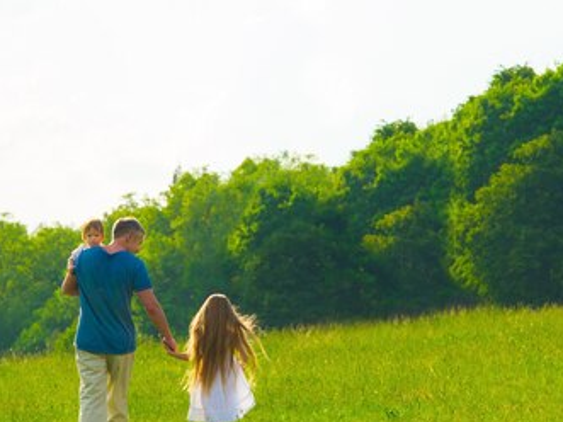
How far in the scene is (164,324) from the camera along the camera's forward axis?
45.9 ft

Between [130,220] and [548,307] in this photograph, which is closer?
[130,220]

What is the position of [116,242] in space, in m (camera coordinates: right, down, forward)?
(-1.74, 0.33, 13.96)

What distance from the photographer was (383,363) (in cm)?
2445

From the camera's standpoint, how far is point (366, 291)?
70.1 meters

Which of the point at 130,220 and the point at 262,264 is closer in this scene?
the point at 130,220

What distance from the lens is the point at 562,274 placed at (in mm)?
58578

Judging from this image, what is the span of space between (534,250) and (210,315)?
152ft

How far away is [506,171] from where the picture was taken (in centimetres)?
6141

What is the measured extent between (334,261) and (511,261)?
12.1 m

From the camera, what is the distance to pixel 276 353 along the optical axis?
87.6 ft

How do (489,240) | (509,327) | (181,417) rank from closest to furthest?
(181,417) → (509,327) → (489,240)

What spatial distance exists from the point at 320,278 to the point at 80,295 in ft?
181

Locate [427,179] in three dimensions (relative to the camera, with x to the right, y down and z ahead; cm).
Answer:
(851, -183, 7690)

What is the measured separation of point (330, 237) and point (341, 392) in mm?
48195

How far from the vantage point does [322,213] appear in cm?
7174

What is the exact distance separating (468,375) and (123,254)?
1038cm

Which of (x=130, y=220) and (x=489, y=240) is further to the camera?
(x=489, y=240)

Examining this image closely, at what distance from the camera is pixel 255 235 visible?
75237 millimetres

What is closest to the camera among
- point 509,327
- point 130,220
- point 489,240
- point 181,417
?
point 130,220

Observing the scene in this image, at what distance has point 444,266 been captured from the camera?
72.6 meters

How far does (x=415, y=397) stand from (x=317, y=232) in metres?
48.9

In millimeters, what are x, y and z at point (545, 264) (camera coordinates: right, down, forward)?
(11963, 2429, 60097)
